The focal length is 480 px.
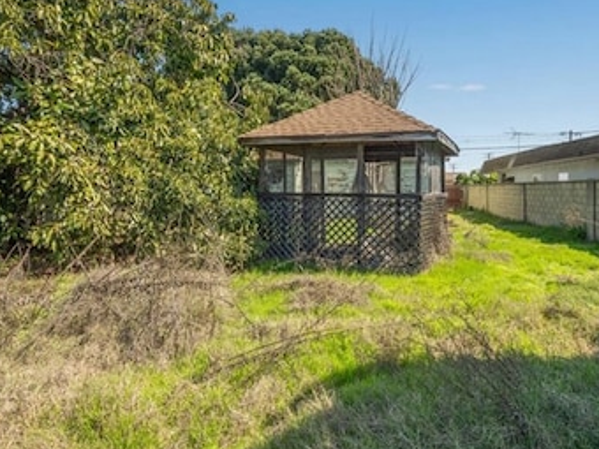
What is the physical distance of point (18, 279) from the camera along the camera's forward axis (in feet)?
15.0

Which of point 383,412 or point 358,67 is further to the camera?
point 358,67

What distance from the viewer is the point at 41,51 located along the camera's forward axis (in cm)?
727

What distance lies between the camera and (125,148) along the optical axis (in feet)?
24.7

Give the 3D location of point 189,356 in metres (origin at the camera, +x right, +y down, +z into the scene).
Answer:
(-0.89, 1.08, 4.12)

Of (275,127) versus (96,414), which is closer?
(96,414)

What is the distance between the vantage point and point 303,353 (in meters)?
4.03

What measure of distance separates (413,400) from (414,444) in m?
0.51

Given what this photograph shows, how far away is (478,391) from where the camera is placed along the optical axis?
9.14ft

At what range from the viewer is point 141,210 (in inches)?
305

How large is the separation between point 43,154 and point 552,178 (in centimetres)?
1986

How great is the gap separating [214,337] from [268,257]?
4505 mm

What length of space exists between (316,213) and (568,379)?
19.6 ft

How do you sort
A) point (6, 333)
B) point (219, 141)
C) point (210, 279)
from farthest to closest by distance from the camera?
point (219, 141)
point (210, 279)
point (6, 333)

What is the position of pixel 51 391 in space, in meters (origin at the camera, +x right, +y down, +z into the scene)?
(-1.56, 1.05, 3.25)

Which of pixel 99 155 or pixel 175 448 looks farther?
pixel 99 155

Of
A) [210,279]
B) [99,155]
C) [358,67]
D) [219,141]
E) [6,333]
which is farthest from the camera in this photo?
[358,67]

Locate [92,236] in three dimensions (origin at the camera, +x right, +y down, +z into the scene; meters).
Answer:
(-3.05, 0.16, 7.43)

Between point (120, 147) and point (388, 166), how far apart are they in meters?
8.37

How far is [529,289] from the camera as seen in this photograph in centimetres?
613

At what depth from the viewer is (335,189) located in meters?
11.2

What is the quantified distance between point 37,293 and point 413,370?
3365 mm

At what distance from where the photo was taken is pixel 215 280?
5.01m
